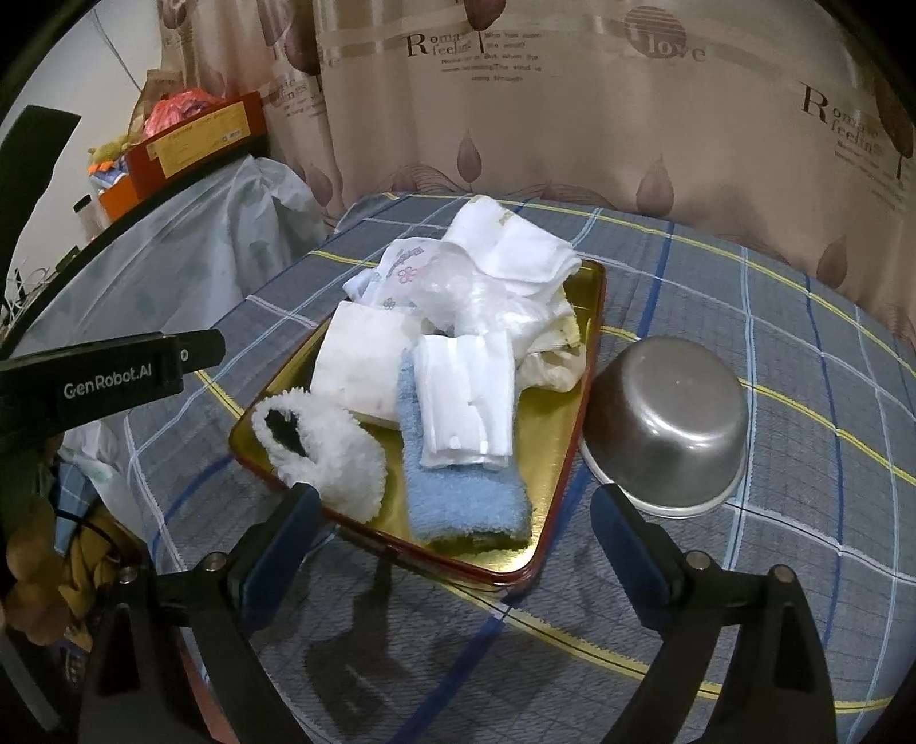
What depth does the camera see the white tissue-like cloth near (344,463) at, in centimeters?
~15.3 centimeters.
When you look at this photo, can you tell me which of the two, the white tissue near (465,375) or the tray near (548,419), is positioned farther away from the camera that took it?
The tray.
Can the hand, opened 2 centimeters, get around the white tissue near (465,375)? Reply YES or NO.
NO.
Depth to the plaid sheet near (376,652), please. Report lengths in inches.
~5.1 inches.
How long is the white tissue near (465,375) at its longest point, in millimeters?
~61 millimeters.
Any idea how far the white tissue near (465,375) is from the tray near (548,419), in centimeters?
~7.5 centimeters.
